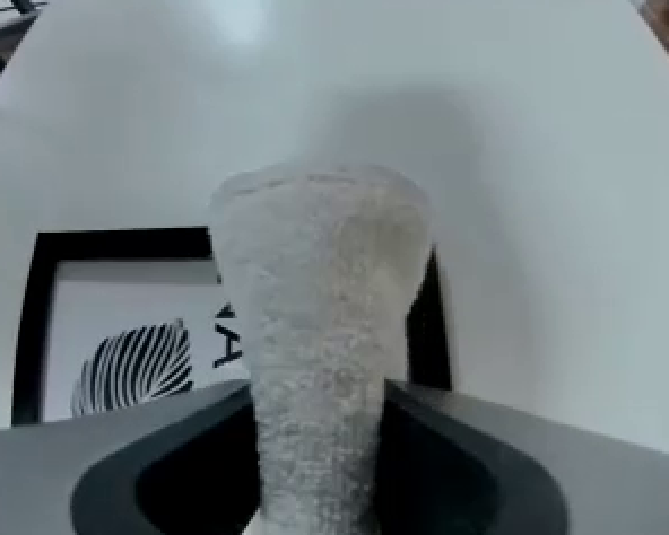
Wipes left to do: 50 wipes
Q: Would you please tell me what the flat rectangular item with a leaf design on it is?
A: A framed leaf print
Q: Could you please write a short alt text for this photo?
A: A gripper holds a pale, fuzzy cloth above a white surface, with a black-framed leaf print lying beneath it.
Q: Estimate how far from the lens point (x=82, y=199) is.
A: 0.156 meters
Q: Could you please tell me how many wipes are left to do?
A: There are 50 wipes left to do.
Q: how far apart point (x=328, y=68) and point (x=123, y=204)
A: 0.136 meters
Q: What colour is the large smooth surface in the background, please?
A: The large smooth surface is white.
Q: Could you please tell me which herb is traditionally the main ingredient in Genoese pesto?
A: Basil
